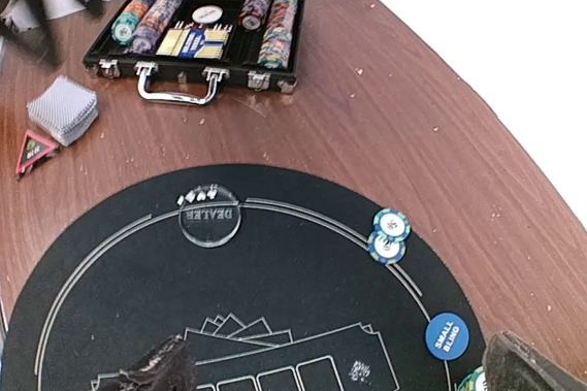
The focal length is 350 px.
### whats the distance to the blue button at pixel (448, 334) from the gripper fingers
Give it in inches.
I estimate 10.4 in.

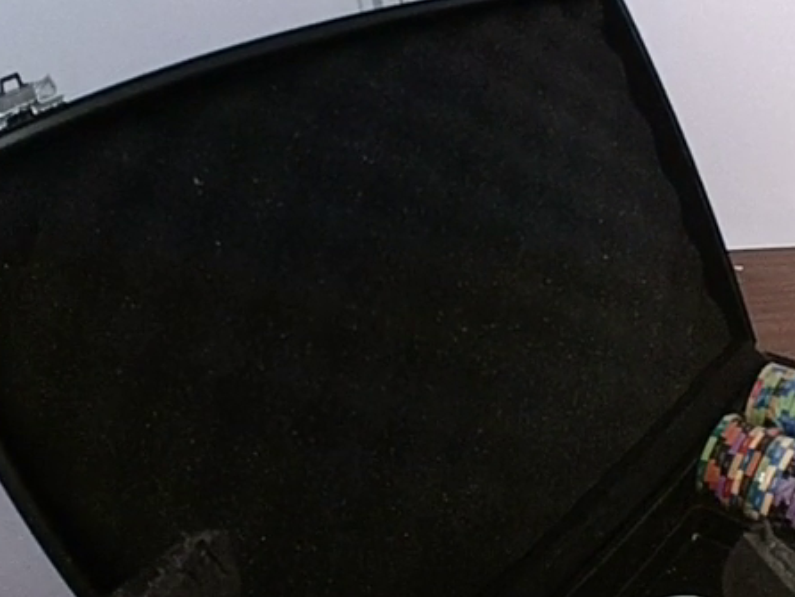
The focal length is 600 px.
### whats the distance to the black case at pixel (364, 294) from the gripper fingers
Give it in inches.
I estimate 4.2 in.

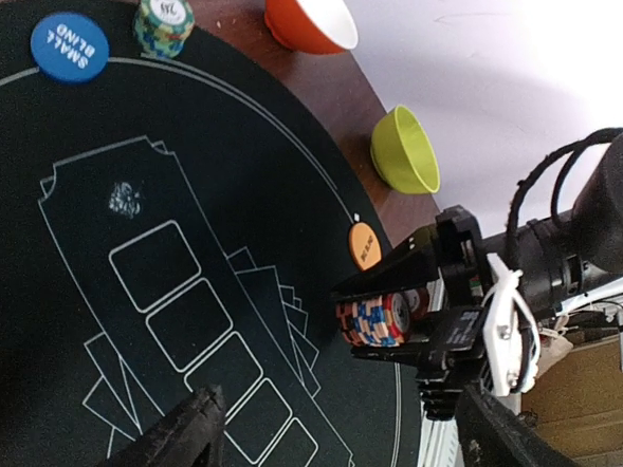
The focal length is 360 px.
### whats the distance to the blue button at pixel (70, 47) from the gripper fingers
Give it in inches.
I estimate 8.4 in.

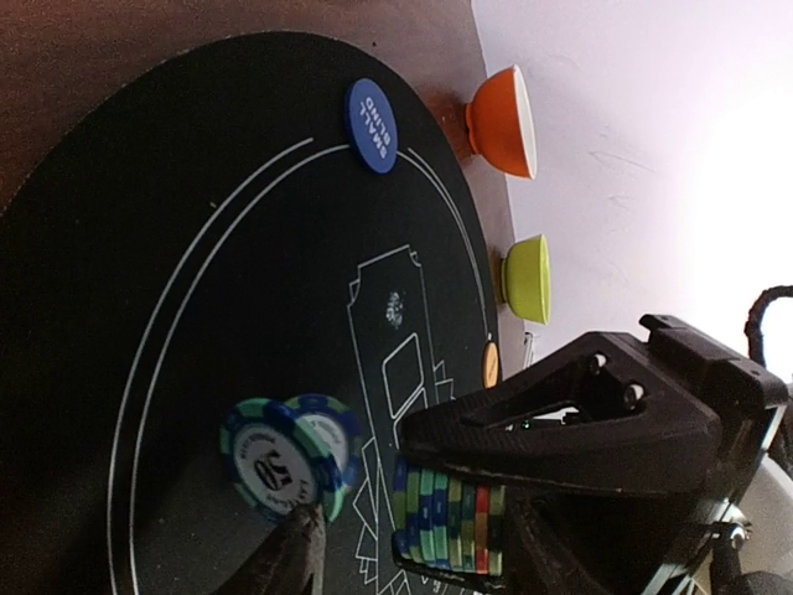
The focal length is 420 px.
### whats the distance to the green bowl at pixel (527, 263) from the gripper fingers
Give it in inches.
I estimate 16.0 in.

